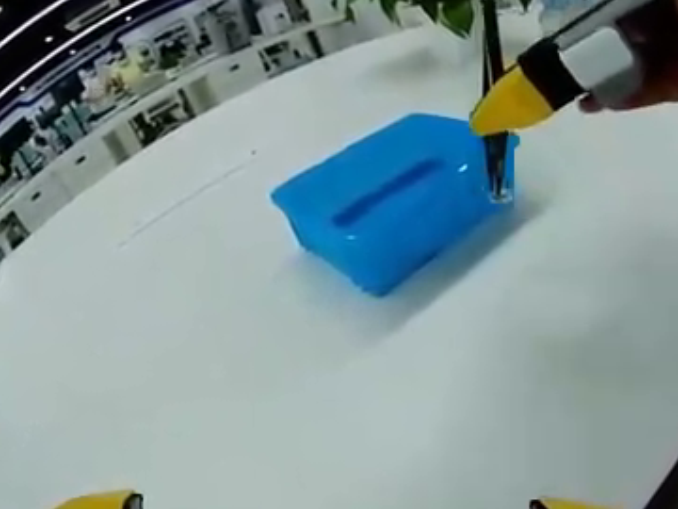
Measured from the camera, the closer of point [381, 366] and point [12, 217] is point [381, 366].
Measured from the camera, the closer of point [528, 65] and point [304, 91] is point [528, 65].
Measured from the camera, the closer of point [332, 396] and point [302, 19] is point [332, 396].
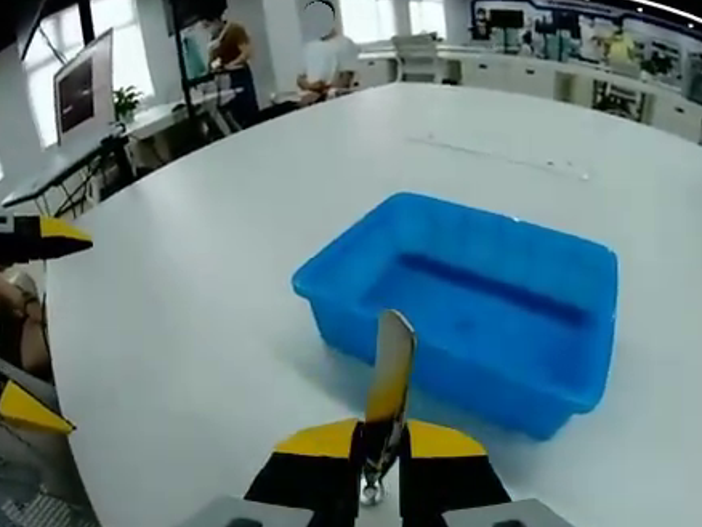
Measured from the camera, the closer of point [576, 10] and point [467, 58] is point [467, 58].
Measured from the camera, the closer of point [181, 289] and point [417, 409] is point [417, 409].
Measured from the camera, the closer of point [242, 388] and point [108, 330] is point [242, 388].
